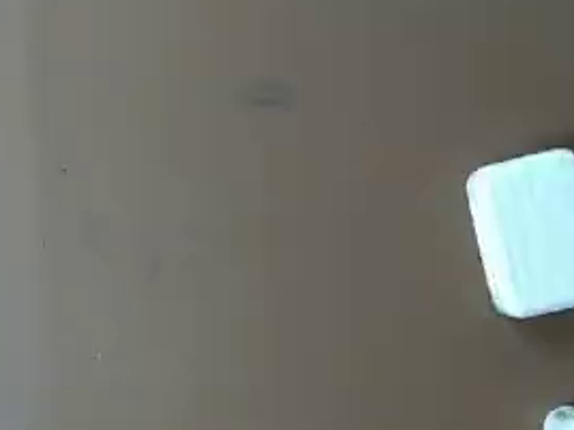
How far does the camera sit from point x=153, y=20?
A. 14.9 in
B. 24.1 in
B

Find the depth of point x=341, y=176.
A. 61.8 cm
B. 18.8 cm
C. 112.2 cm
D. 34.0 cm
A

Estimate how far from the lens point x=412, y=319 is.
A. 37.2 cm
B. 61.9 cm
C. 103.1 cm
B

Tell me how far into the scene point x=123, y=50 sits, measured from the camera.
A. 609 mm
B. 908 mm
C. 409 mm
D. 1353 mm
A

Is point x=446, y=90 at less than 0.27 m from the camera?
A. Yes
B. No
B

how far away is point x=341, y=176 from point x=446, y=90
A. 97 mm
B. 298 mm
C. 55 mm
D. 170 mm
A

